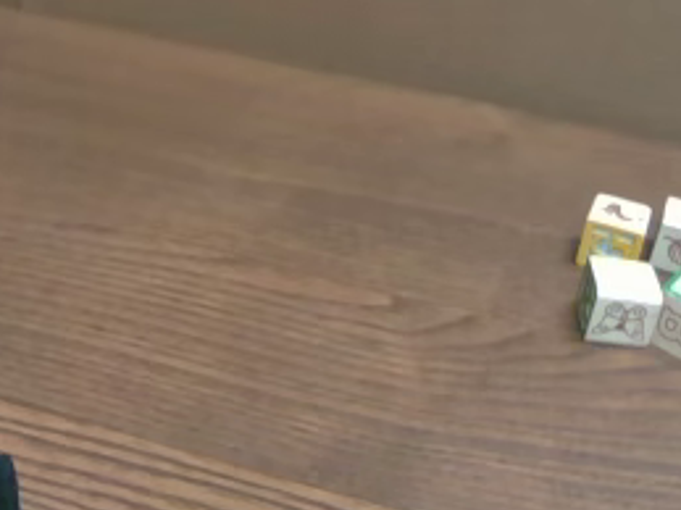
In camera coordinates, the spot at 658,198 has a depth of 0.52 meters.
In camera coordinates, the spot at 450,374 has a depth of 0.37 meters.
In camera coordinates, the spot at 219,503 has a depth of 0.31 meters.
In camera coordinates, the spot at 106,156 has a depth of 0.51 meters.
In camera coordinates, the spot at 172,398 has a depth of 0.35 meters.
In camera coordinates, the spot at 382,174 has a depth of 0.51 meters.
